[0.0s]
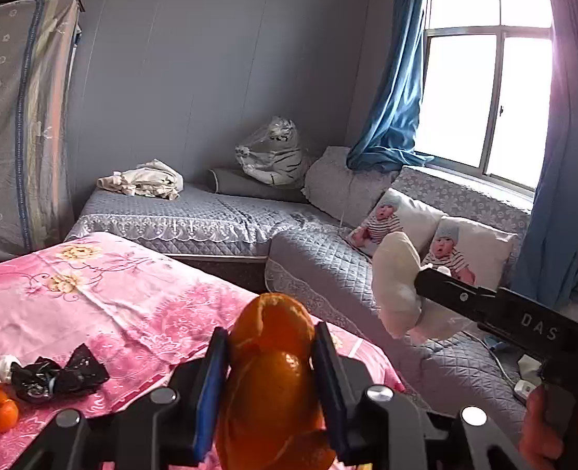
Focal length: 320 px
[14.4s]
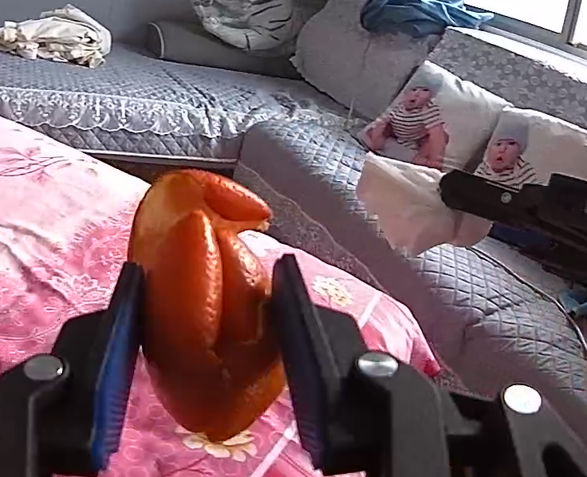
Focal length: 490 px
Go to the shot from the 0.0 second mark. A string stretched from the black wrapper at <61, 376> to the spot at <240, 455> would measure 32.1 cm.
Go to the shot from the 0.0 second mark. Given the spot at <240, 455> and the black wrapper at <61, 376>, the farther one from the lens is the black wrapper at <61, 376>.
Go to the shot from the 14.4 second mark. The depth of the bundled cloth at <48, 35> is 151.8 cm.
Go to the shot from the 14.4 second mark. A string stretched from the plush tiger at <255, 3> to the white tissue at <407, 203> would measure 216.3 cm.
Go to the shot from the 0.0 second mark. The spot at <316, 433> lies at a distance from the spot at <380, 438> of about 2.8 cm.
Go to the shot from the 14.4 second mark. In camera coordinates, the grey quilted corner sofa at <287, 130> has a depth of 148.8 cm.
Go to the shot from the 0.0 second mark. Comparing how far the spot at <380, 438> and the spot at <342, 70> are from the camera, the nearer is the spot at <380, 438>.
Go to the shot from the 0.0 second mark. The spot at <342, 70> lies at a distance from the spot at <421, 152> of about 103.9 cm.
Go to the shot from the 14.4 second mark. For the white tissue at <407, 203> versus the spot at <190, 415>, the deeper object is the white tissue at <407, 203>.
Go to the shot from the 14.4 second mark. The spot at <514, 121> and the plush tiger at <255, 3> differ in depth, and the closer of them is the spot at <514, 121>.
